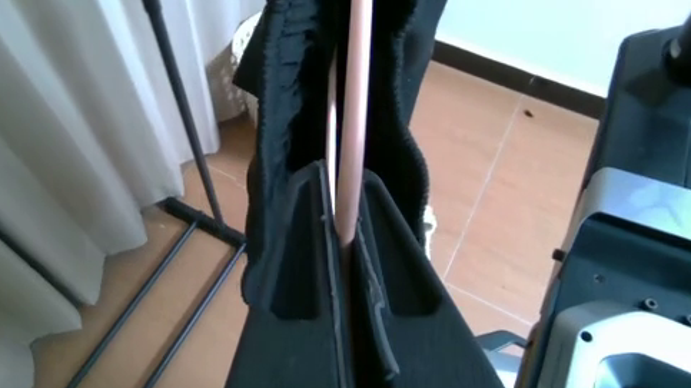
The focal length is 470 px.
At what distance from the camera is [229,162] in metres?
1.425

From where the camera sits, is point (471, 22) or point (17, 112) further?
point (471, 22)

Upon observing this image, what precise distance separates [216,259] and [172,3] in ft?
2.126

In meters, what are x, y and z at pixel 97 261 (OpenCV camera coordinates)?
(-0.634, 0.172, 1.128)

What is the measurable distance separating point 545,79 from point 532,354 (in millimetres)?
1409

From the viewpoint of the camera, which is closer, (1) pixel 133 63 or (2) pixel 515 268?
(1) pixel 133 63

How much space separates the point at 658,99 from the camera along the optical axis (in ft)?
1.485

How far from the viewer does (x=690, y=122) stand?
1.444ft

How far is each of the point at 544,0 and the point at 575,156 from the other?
1.581 feet

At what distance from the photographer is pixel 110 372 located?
104.6 centimetres

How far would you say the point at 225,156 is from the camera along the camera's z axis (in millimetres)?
1438

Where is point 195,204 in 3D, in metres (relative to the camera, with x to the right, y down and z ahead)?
(-0.443, 0.030, 1.326)

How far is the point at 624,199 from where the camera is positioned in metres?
0.416

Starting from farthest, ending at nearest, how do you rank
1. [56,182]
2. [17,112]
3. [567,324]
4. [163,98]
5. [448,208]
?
1. [448,208]
2. [163,98]
3. [56,182]
4. [17,112]
5. [567,324]

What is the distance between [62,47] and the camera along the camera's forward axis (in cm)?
76.2

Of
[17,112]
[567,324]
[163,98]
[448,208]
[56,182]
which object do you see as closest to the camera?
[567,324]

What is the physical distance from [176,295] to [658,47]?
109.0 centimetres

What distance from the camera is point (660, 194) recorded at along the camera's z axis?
413 mm

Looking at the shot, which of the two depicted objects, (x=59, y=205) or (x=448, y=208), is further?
(x=448, y=208)

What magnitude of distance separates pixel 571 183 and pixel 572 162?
0.088 metres

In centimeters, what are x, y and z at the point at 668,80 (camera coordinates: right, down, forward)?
(29.5, -10.4, 45.7)

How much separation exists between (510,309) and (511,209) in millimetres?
313

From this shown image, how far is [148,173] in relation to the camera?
1164 millimetres
